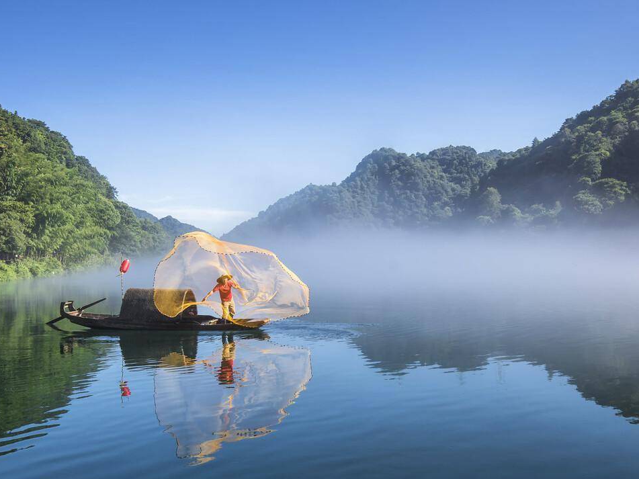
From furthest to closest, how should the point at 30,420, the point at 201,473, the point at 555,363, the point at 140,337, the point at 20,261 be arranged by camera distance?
the point at 20,261
the point at 140,337
the point at 555,363
the point at 30,420
the point at 201,473

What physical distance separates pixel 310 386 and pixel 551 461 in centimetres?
700

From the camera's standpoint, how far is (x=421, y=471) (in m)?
9.93

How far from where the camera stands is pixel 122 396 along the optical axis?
14798 millimetres

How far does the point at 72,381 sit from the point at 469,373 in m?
11.3

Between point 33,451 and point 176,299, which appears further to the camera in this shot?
point 176,299

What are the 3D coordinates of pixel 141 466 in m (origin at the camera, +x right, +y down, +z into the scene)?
(-2.98, 3.80, 9.94)

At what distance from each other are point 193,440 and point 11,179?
76.4 meters

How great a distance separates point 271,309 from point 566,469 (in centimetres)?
1772

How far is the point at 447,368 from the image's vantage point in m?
18.5

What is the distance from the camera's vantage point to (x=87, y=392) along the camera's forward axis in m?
15.2

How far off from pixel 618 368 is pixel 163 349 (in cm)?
1526

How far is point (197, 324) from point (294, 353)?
6.19 metres

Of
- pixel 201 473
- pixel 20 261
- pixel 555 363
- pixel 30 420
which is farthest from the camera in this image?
pixel 20 261

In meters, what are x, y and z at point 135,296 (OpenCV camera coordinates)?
(-8.15, 2.53, 26.28)

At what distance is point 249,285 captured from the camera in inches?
1050

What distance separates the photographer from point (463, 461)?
10443 mm

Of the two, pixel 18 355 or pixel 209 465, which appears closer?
pixel 209 465

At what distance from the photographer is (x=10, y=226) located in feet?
231

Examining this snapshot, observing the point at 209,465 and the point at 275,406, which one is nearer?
the point at 209,465

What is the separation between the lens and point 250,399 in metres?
14.5

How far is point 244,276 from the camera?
26.6 m

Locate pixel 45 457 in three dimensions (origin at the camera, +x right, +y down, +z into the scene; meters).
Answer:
(-4.77, 3.80, 10.25)
